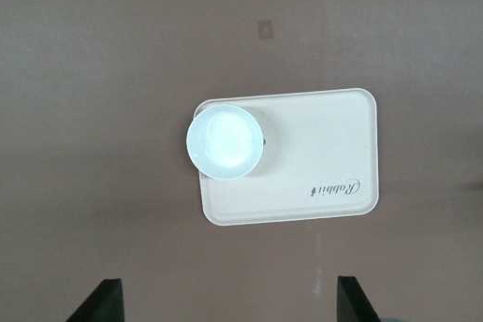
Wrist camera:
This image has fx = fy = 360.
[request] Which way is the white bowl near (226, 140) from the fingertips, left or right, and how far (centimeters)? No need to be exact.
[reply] 4 centimeters left.
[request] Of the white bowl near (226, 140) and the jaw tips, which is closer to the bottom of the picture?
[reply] The jaw tips.
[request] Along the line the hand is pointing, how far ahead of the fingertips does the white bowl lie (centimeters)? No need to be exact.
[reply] Approx. 44 centimeters.
